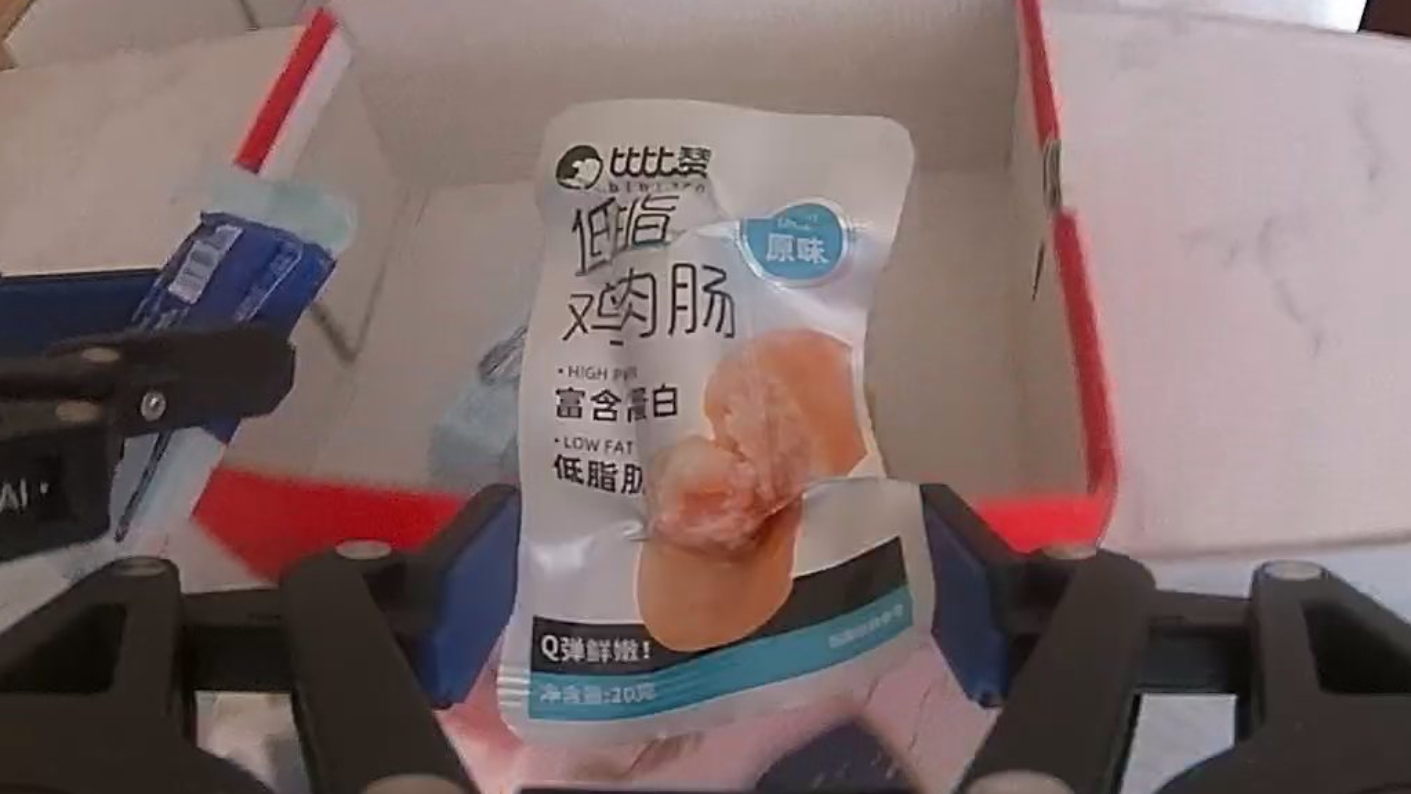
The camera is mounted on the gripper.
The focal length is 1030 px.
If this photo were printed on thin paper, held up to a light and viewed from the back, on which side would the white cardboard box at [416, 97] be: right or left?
right

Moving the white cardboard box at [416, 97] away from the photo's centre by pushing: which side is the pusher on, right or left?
right

